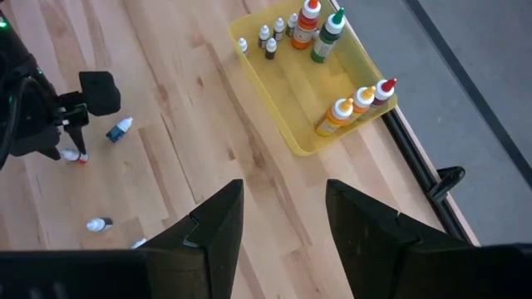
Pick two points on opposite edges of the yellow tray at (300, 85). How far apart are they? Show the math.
Physical span ≈ 20.7 cm
Edges: (260, 95), (357, 39)
Span in pixels = sqrt((357 - 260)^2 + (95 - 39)^2) = 112 px
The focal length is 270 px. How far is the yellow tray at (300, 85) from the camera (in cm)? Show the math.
Depth = focal length * physical span / span in pixels = 270 * 20.7 / 112 = 49.9 cm
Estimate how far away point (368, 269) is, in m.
0.079
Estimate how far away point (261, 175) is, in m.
0.450
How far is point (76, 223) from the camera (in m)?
0.408
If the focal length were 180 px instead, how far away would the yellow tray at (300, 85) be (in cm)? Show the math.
Depth = focal length * physical span / span in pixels = 180 * 20.7 / 112 = 33.3 cm
